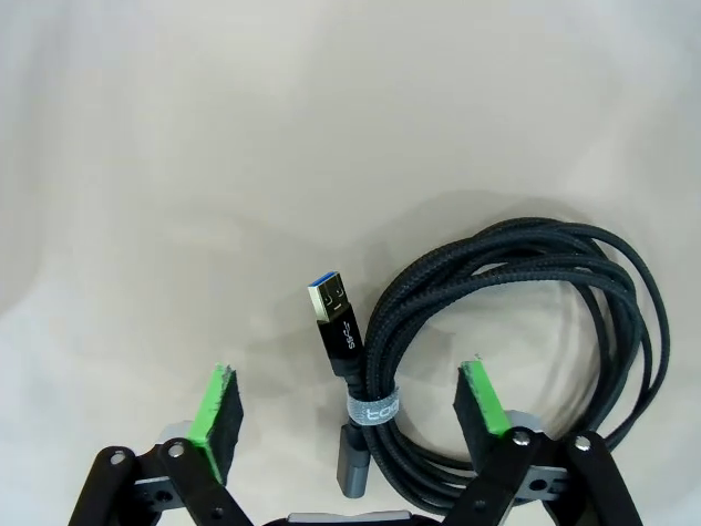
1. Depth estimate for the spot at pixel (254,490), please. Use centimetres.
16.9 cm.
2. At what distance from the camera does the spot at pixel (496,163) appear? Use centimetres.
Around 13.2 cm.
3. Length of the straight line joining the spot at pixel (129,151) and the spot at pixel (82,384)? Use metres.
Approximately 0.110 m.
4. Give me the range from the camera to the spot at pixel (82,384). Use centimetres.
It's about 15.2 cm away.
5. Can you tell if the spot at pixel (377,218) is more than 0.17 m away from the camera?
no
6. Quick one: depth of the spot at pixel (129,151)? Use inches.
It's about 5.0 in away.
